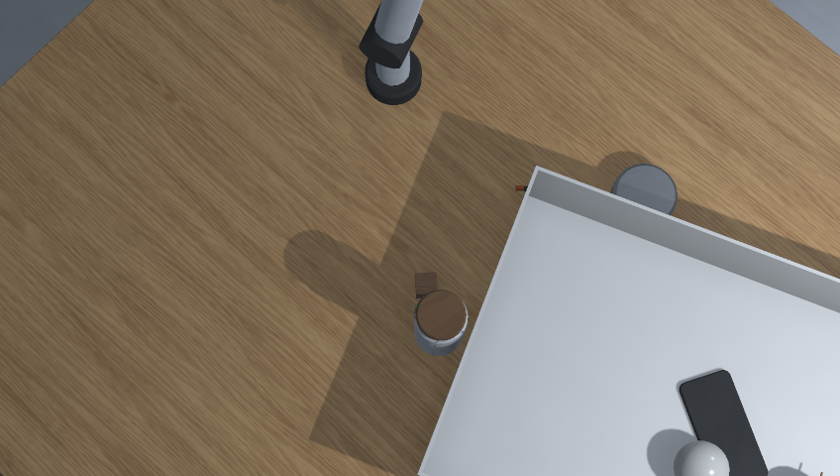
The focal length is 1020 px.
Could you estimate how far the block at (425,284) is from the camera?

132 cm

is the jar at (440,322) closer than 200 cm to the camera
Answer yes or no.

Yes

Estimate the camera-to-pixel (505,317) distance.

134 cm

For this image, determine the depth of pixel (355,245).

136 cm

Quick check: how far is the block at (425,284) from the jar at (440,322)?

14 cm

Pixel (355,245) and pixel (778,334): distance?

57 cm

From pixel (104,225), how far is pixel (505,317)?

55 cm

